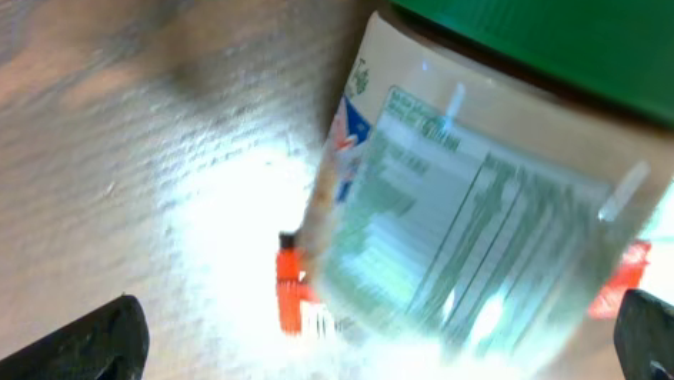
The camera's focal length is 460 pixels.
Input: Compare the depth of the spot at pixel (633, 92) and the spot at pixel (304, 225). Which is farther? Answer in a sentence.
Output: It's the spot at pixel (304, 225).
Input: Compare the depth of the spot at pixel (494, 199) and the spot at pixel (290, 30). Which is farther? Answer in a sentence.
Output: It's the spot at pixel (290, 30).
Input: Compare the depth of the spot at pixel (33, 183) and the spot at pixel (390, 52). Which is farther? Answer in a sentence.
Output: It's the spot at pixel (33, 183).
Input: Estimate the camera's range to the spot at pixel (390, 210). (Unit: centimetres) Tell me briefly.
Output: About 9.0 centimetres from the camera.
Input: The spot at pixel (390, 210) and the spot at pixel (633, 92): distance? (Unit: centimetres) Answer in a sentence.
Output: I'd say 4.6 centimetres.
Input: Could you work out the distance between the spot at pixel (304, 225) and the spot at pixel (390, 52)? (Unit: centimetres) Answer in a sentence.
Output: I get 6.5 centimetres.
